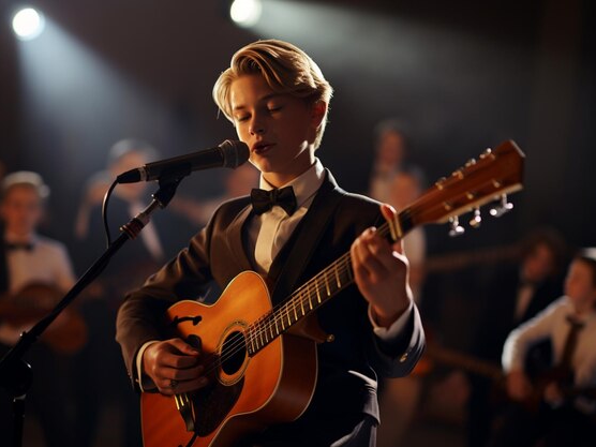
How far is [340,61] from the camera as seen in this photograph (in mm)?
7683

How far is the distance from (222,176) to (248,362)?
5313 mm

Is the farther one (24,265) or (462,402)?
(462,402)

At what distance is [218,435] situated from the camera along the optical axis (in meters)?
2.11

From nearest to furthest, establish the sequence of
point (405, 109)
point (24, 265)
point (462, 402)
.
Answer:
1. point (24, 265)
2. point (462, 402)
3. point (405, 109)

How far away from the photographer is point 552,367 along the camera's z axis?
4.65 meters

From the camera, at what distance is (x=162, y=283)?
2.61 metres

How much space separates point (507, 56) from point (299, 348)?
19.8 ft

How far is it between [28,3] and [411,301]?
17.9 feet

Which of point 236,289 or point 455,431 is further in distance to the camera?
point 455,431

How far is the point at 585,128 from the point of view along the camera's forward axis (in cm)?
694

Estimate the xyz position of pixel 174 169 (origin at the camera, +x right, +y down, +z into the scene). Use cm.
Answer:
(-33, -14, 219)

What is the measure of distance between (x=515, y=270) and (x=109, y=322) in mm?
2877

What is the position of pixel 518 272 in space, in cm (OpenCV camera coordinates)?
(156, 35, 591)

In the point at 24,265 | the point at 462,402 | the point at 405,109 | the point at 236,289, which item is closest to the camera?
the point at 236,289

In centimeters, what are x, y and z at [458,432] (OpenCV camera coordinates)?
(128, 166, 665)

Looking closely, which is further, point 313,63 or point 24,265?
point 24,265

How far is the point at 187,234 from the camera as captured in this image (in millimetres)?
6170

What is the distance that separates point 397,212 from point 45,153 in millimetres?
6378

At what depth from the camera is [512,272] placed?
5.92 metres

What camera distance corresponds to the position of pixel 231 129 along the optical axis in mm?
7158

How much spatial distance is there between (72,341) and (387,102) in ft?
12.4

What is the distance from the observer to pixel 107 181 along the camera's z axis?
613 centimetres
